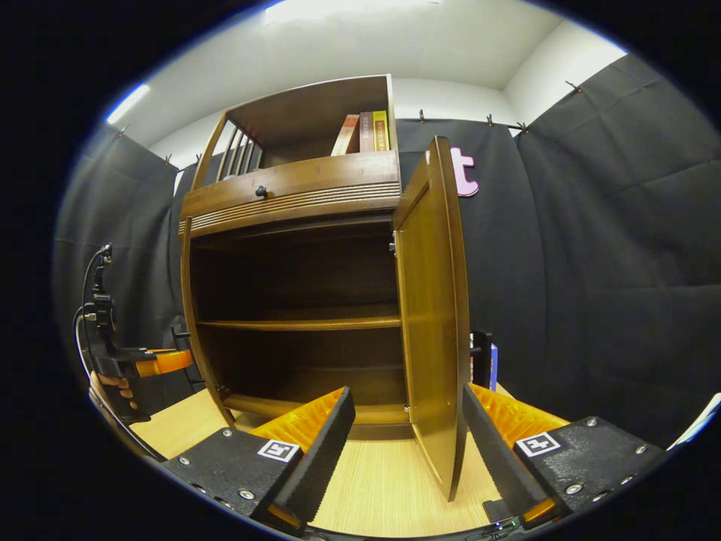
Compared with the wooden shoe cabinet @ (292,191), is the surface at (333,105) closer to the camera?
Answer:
No.
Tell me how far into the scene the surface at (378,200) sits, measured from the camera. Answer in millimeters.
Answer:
Roughly 438mm.
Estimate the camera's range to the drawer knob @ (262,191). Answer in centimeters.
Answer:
Roughly 43.6cm.
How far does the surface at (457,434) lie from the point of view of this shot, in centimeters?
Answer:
Roughly 15.1cm.
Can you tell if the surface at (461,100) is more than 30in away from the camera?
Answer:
Yes.
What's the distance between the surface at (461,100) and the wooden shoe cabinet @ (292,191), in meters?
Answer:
Roughly 1.498m.
